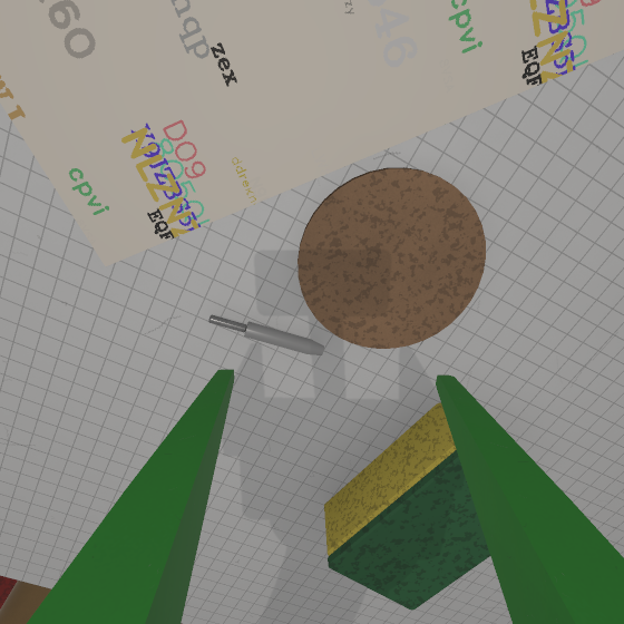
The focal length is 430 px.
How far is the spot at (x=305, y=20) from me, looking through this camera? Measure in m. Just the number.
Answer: 0.159
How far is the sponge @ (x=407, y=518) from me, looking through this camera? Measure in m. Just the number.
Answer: 0.212
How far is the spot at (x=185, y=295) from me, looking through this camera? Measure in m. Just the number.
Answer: 0.203
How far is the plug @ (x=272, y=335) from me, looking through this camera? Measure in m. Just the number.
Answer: 0.205
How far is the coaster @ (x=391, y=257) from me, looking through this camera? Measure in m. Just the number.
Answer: 0.194
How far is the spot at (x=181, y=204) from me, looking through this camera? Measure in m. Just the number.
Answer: 0.185
